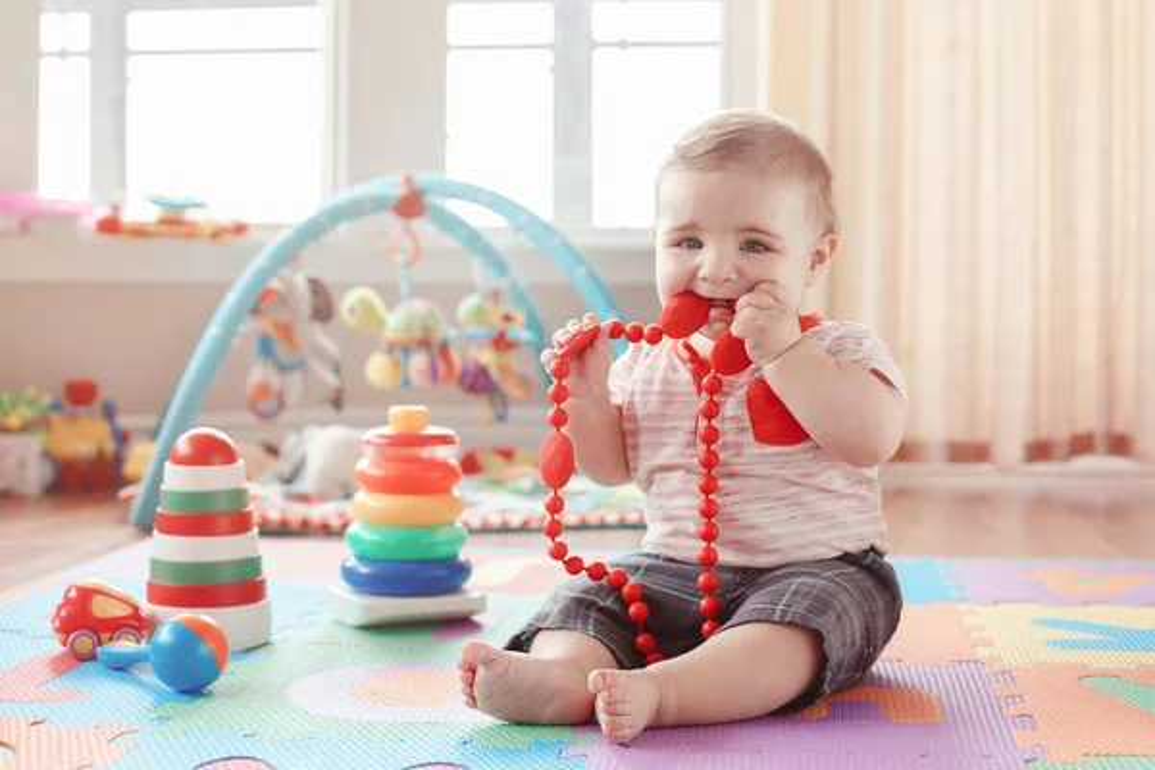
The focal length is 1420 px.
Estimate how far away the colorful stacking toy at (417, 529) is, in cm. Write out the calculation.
Opposite edges: (405, 405), (405, 623)
True size: about 21.9 cm
Apparent size = 623 - 405 = 218 px
Distance = focal length * true size / apparent size = 1420 * 21.9 / 218 = 142.7 cm
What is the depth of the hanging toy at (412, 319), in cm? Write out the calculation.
Opposite edges: (402, 174), (450, 385)
True size: about 37.8 cm
Apparent size = sqrt((450 - 402)^2 + (385 - 174)^2) = 216 px
Distance = focal length * true size / apparent size = 1420 * 37.8 / 216 = 248.5 cm
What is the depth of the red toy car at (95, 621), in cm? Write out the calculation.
Opposite edges: (51, 621), (149, 621)
True size: about 8.7 cm
Apparent size = 149 - 51 = 98 px
Distance = focal length * true size / apparent size = 1420 * 8.7 / 98 = 126.1 cm
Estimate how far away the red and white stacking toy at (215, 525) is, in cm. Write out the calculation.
Opposite edges: (196, 428), (235, 651)
True size: about 20.5 cm
Apparent size = sqrt((235 - 196)^2 + (651 - 428)^2) = 226 px
Distance = focal length * true size / apparent size = 1420 * 20.5 / 226 = 128.8 cm
